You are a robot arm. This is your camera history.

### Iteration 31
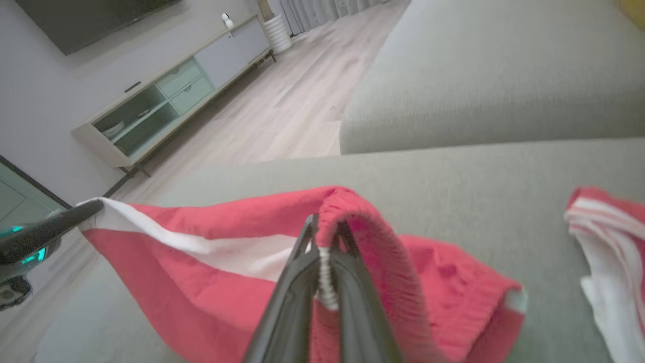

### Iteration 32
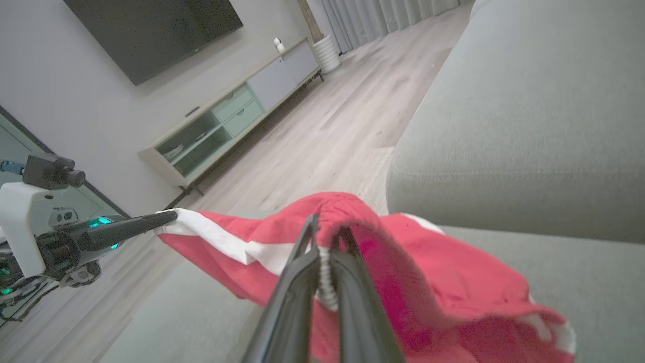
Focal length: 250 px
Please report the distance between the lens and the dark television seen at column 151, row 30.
About 186.9cm
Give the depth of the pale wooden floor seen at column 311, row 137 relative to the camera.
About 180.5cm
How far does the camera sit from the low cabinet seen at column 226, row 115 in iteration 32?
About 209.4cm
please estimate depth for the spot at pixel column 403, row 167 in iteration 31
About 32.6cm
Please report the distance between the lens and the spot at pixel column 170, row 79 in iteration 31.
About 191.8cm
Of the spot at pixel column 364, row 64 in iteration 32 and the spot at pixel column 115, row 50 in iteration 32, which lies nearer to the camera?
The spot at pixel column 115, row 50 in iteration 32
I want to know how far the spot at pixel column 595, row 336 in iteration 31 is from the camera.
About 14.2cm
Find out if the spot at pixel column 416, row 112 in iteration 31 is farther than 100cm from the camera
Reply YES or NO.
NO
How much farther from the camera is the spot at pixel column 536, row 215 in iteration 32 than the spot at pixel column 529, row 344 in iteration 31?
19.9cm
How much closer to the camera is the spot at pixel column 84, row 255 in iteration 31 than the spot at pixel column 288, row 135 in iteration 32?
65.4cm
